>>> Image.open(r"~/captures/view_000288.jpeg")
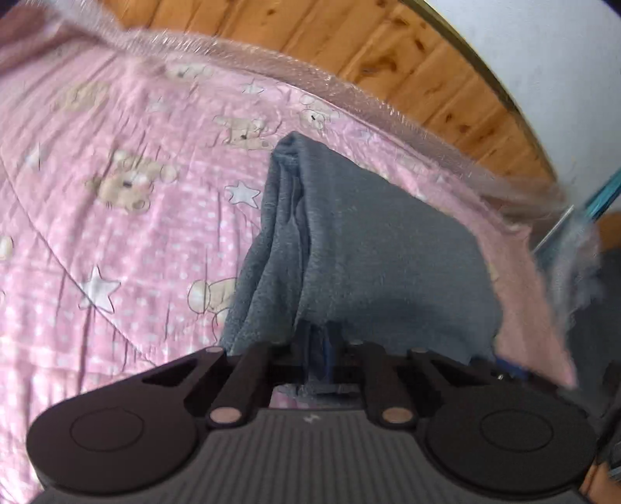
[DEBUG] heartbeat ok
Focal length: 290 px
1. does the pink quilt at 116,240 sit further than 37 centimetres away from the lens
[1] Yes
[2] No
2
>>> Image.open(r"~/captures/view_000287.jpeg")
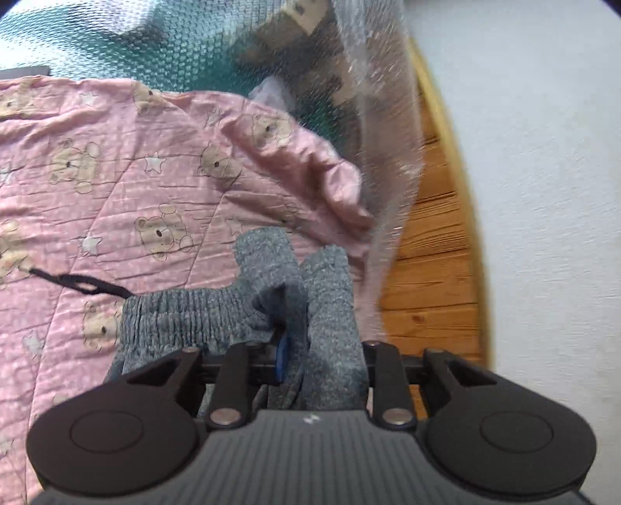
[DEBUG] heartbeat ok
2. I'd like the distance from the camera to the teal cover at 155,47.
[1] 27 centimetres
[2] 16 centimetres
1
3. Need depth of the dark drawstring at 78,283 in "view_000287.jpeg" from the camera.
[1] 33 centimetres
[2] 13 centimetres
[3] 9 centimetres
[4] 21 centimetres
4
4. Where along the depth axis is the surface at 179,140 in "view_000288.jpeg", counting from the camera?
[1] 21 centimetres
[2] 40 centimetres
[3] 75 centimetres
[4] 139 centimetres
1
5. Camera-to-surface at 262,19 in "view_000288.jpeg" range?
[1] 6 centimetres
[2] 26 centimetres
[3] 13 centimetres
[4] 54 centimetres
2
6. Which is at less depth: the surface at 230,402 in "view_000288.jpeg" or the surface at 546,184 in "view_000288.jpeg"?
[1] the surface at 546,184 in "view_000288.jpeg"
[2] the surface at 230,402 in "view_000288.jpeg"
2
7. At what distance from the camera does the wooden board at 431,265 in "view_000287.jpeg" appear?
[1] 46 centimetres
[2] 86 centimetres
1
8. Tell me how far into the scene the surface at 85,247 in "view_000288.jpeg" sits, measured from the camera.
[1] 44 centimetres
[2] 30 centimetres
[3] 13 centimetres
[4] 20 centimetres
3
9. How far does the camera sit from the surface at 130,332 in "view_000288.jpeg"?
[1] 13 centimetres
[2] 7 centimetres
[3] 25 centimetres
1
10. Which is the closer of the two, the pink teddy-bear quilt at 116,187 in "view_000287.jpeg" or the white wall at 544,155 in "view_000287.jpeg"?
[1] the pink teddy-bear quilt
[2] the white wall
1
